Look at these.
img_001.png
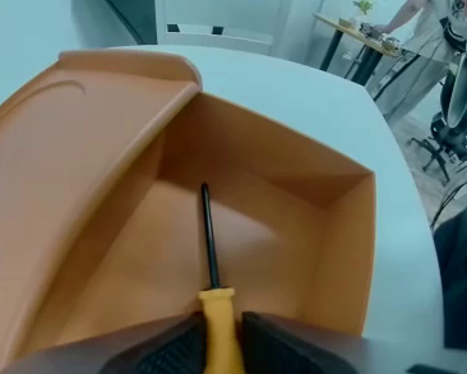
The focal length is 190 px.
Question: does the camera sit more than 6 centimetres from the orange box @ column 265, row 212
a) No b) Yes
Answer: b

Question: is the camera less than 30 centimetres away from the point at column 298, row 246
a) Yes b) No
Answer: a

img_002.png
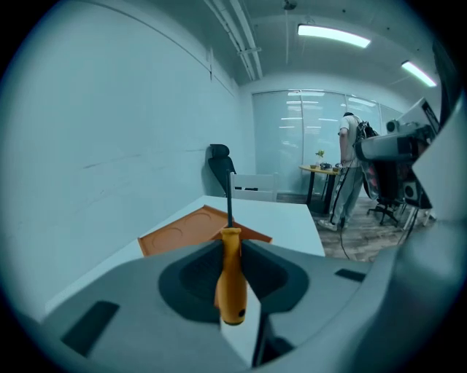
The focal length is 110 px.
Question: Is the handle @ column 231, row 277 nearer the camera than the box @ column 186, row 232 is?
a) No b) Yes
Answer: b

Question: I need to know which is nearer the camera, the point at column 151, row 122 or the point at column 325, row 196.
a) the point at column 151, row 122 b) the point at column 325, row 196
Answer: a

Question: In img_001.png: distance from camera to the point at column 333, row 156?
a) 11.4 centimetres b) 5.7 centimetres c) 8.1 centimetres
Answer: a

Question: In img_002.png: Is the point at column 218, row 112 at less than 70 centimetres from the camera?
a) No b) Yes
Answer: a

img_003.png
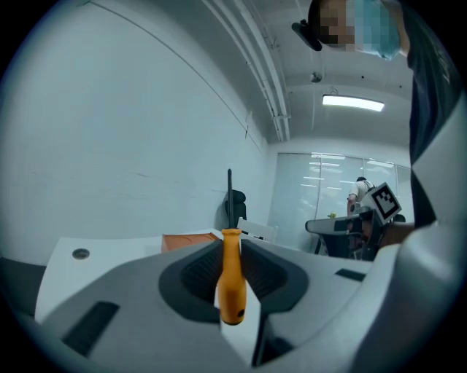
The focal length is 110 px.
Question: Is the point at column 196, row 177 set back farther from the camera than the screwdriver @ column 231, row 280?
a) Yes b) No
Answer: a

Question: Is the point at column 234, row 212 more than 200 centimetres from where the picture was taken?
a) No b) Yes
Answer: a

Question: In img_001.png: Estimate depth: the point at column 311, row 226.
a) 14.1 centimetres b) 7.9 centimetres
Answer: a

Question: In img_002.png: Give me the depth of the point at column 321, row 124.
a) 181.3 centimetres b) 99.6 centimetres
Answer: a

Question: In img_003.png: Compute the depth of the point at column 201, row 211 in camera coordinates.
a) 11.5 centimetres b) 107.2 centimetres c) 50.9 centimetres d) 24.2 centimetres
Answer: b

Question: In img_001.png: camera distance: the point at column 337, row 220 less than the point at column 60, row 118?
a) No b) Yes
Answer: a

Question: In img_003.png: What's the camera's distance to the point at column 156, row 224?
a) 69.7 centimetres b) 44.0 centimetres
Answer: a

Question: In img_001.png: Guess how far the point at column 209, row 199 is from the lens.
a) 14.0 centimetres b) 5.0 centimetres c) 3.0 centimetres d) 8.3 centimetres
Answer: a

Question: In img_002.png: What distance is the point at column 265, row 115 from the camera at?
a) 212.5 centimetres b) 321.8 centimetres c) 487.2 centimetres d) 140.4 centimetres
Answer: a

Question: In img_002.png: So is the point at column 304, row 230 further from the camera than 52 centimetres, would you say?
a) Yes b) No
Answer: b

